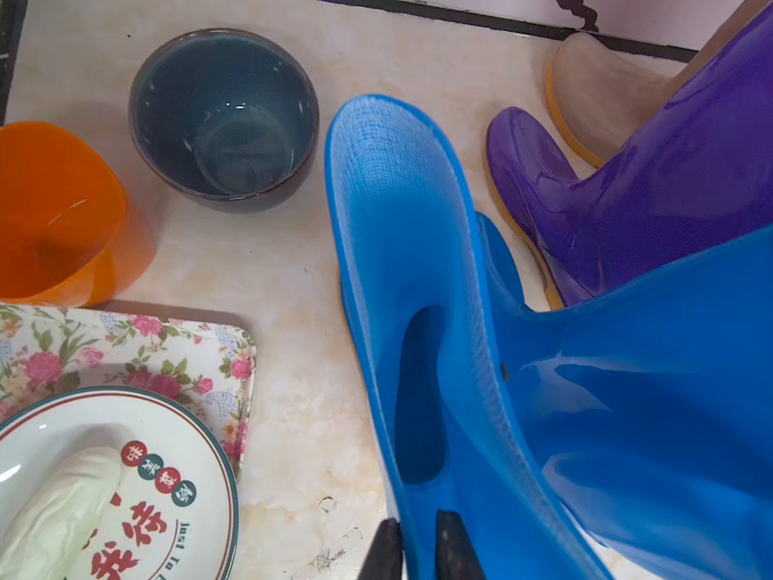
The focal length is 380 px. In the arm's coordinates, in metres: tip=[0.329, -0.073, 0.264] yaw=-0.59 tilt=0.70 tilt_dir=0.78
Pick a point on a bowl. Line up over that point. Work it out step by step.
Bowl: at (225, 118)
Going straight down, the gripper lands at: (414, 540)
Offset right in the picture ≈ -0.137 m
Offset up in the picture ≈ 0.275 m
Picture right, in the arm's axes = (cos(yaw), sin(yaw)) = (cos(-0.59), sin(-0.59)) = (0.831, -0.556)
Picture up, in the arm's axes = (-sin(yaw), cos(yaw)) = (0.556, 0.831)
Move = offset right × picture right + offset up × picture up = -0.137 × (0.831, -0.556) + 0.275 × (0.556, 0.831) = (0.039, 0.305) m
Goal = tip + move = (0.329, -0.073) + (0.039, 0.305) = (0.368, 0.232) m
Length of the move = √(0.039² + 0.305²) = 0.307 m
Lined up before moving (within 0.02 m)? 0.307 ≥ 0.02, so no
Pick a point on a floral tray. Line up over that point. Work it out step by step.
Floral tray: at (101, 346)
Going straight down, the gripper lands at: (414, 540)
Offset right in the picture ≈ -0.223 m
Offset up in the picture ≈ 0.079 m
Picture right, in the arm's axes = (cos(yaw), sin(yaw)) = (cos(-0.59), sin(-0.59)) = (0.831, -0.556)
Picture up, in the arm's axes = (-sin(yaw), cos(yaw)) = (0.556, 0.831)
Move = offset right × picture right + offset up × picture up = -0.223 × (0.831, -0.556) + 0.079 × (0.556, 0.831) = (-0.141, 0.190) m
Goal = tip + move = (0.329, -0.073) + (-0.141, 0.190) = (0.188, 0.117) m
Length of the move = √((-0.141)² + 0.190²) = 0.237 m
Lined up before moving (within 0.02 m)? 0.237 ≥ 0.02, so no
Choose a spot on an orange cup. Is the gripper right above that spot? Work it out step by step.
Orange cup: at (19, 207)
Going straight down, the gripper lands at: (414, 540)
Offset right in the picture ≈ -0.277 m
Offset up in the picture ≈ 0.177 m
Picture right, in the arm's axes = (cos(yaw), sin(yaw)) = (cos(-0.59), sin(-0.59)) = (0.831, -0.556)
Picture up, in the arm's axes = (-sin(yaw), cos(yaw)) = (0.556, 0.831)
Move = offset right × picture right + offset up × picture up = -0.277 × (0.831, -0.556) + 0.177 × (0.556, 0.831) = (-0.132, 0.301) m
Goal = tip + move = (0.329, -0.073) + (-0.132, 0.301) = (0.197, 0.228) m
Length of the move = √((-0.132)² + 0.301²) = 0.329 m
Lined up (within 0.02 m)? 0.329 ≥ 0.02, so no
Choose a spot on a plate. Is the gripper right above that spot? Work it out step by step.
Plate: at (43, 435)
Going straight down, the gripper lands at: (414, 540)
Offset right in the picture ≈ -0.242 m
Offset up in the picture ≈ 0.013 m
Picture right, in the arm's axes = (cos(yaw), sin(yaw)) = (cos(-0.59), sin(-0.59)) = (0.831, -0.556)
Picture up, in the arm's axes = (-sin(yaw), cos(yaw)) = (0.556, 0.831)
Move = offset right × picture right + offset up × picture up = -0.242 × (0.831, -0.556) + 0.013 × (0.556, 0.831) = (-0.194, 0.145) m
Goal = tip + move = (0.329, -0.073) + (-0.194, 0.145) = (0.135, 0.072) m
Length of the move = √((-0.194)² + 0.145²) = 0.242 m
Lined up (within 0.02 m)? 0.242 ≥ 0.02, so no
